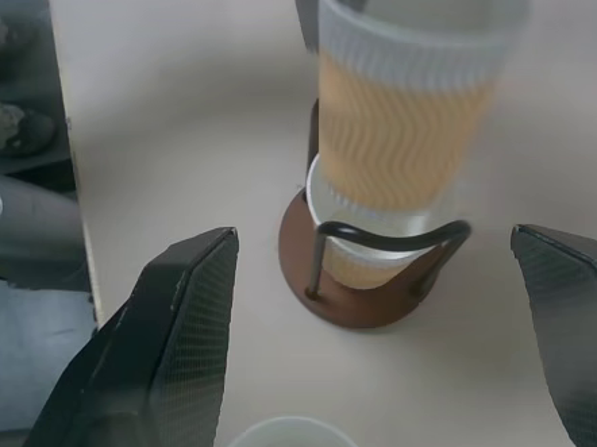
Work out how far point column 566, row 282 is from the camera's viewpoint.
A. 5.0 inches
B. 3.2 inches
B. 3.2 inches
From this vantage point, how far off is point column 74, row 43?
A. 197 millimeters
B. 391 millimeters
B. 391 millimeters
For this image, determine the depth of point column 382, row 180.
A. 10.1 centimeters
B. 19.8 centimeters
B. 19.8 centimeters
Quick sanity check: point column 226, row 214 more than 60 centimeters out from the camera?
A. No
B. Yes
A. No
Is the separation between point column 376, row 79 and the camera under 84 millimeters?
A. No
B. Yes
A. No
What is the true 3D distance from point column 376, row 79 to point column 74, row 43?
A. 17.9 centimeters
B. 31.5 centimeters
B. 31.5 centimeters
